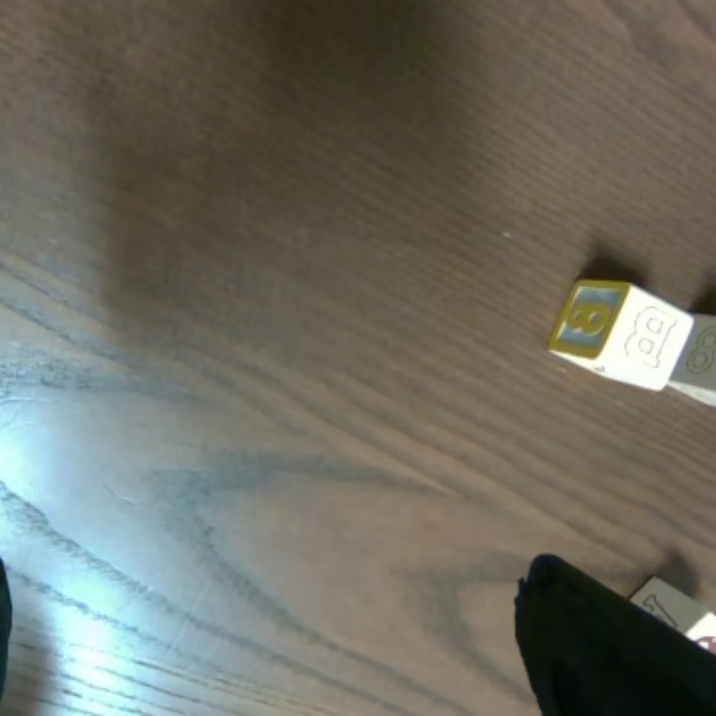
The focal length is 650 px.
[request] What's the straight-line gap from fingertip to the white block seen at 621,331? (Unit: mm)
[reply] 183
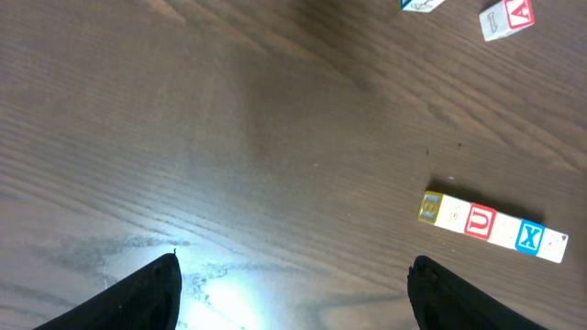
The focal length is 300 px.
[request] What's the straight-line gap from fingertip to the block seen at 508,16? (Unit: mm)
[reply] 323
